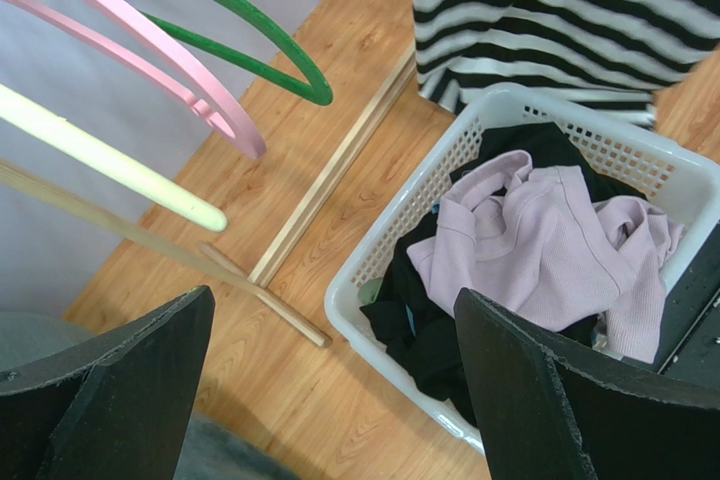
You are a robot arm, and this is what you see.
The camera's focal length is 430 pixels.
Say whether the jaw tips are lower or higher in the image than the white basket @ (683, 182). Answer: lower
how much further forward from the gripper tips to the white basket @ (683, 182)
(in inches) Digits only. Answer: 9.2
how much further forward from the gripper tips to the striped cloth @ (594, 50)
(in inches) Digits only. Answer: 13.9
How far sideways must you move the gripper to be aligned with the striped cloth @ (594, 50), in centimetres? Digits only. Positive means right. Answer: 26.2
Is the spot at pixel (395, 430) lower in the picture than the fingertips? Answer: yes
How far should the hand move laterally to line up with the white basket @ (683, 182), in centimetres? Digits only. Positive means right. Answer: 33.6
